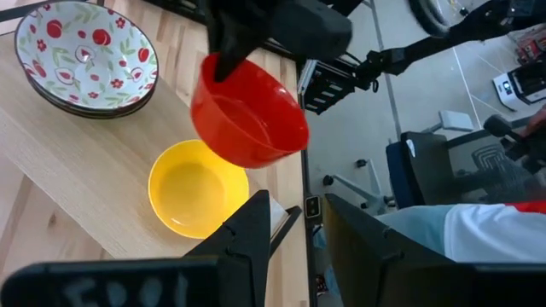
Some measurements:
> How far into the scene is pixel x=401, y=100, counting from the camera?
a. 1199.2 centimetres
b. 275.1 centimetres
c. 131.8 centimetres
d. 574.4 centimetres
b
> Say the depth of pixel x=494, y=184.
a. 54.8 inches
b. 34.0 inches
a
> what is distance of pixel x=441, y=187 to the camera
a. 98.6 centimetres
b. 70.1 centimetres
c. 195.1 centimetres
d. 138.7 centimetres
d
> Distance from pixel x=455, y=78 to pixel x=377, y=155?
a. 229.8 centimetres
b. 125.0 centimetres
a
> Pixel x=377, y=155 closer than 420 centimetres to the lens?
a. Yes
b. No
a
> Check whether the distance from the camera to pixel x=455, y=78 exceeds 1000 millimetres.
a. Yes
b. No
a
